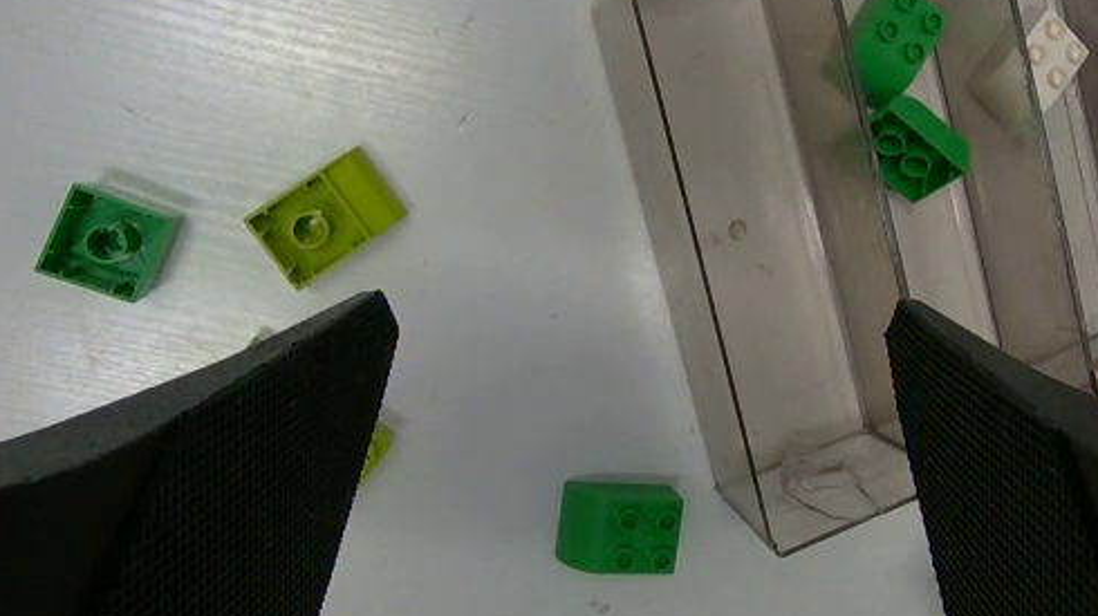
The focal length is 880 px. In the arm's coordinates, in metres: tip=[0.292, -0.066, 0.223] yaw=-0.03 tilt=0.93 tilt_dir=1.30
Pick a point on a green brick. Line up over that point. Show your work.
Green brick: pixel (617, 525)
Going straight down, the gripper lands at: (495, 250)
Gap right in the picture ≈ 0.047 m
Gap up in the picture ≈ -0.109 m
Picture right, in the arm's axes = (cos(yaw), sin(yaw)) = (cos(-0.03), sin(-0.03)) = (1.000, -0.030)
Picture up, in the arm's axes = (-sin(yaw), cos(yaw)) = (0.030, 1.000)
Move = gap right * picture right + gap up * picture up = 0.047 * (1.000, -0.030) + (-0.109) * (0.030, 1.000) = (0.044, -0.110) m
Goal = tip + move = (0.292, -0.066) + (0.044, -0.110) = (0.336, -0.176) m
Length of the move = sqrt(0.044^2 + (-0.110)^2) = 0.118 m
Already lined up (within 0.02 m)? 0.118 >= 0.02, so no
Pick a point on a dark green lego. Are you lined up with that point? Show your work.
Dark green lego: pixel (926, 155)
Going straight down, the gripper lands at: (495, 250)
Gap right in the picture ≈ 0.179 m
Gap up in the picture ≈ 0.042 m
Picture right, in the arm's axes = (cos(yaw), sin(yaw)) = (cos(-0.03), sin(-0.03)) = (1.000, -0.030)
Picture up, in the arm's axes = (-sin(yaw), cos(yaw)) = (0.030, 1.000)
Move = gap right * picture right + gap up * picture up = 0.179 * (1.000, -0.030) + 0.042 * (0.030, 1.000) = (0.180, 0.037) m
Goal = tip + move = (0.292, -0.066) + (0.180, 0.037) = (0.472, -0.029) m
Length of the move = sqrt(0.180^2 + 0.037^2) = 0.184 m
Lined up (within 0.02 m)? 0.184 >= 0.02, so no
